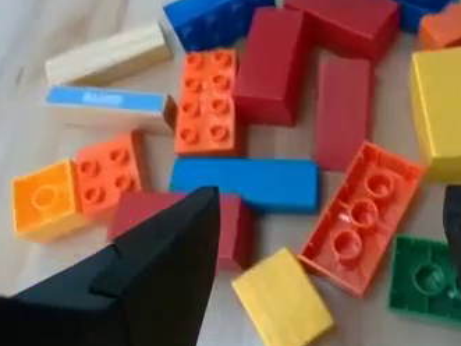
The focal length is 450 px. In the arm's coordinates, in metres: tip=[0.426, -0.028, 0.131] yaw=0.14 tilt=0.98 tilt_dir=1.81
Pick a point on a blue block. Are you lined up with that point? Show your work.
Blue block: pixel (209, 16)
Going straight down, the gripper lands at: (349, 320)
Error right in the image ≈ -0.068 m
Error up in the image ≈ 0.160 m
Image right, in the arm's axes = (cos(yaw), sin(yaw)) = (cos(0.14), sin(0.14)) = (0.990, 0.140)
Image up, in the arm's axes = (-sin(yaw), cos(yaw)) = (-0.140, 0.990)
Move = error right × image right + error up × image up = -0.068 × (0.990, 0.140) + 0.160 × (-0.140, 0.990) = (-0.090, 0.149) m
Target = tip + move = (0.426, -0.028) + (-0.090, 0.149) = (0.336, 0.121) m
Distance to move = √((-0.090)² + 0.149²) = 0.174 m
Lined up (within 0.02 m)? 0.174 ≥ 0.02, so no
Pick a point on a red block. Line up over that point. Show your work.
Red block: pixel (351, 16)
Going straight down, the gripper lands at: (349, 320)
Error right in the image ≈ 0.014 m
Error up in the image ≈ 0.148 m
Image right, in the arm's axes = (cos(yaw), sin(yaw)) = (cos(0.14), sin(0.14)) = (0.990, 0.140)
Image up, in the arm's axes = (-sin(yaw), cos(yaw)) = (-0.140, 0.990)
Move = error right × image right + error up × image up = 0.014 × (0.990, 0.140) + 0.148 × (-0.140, 0.990) = (-0.007, 0.148) m
Target = tip + move = (0.426, -0.028) + (-0.007, 0.148) = (0.419, 0.120) m
Distance to move = √((-0.007)² + 0.148²) = 0.148 m
Lined up before moving (within 0.02 m)? 0.148 ≥ 0.02, so no
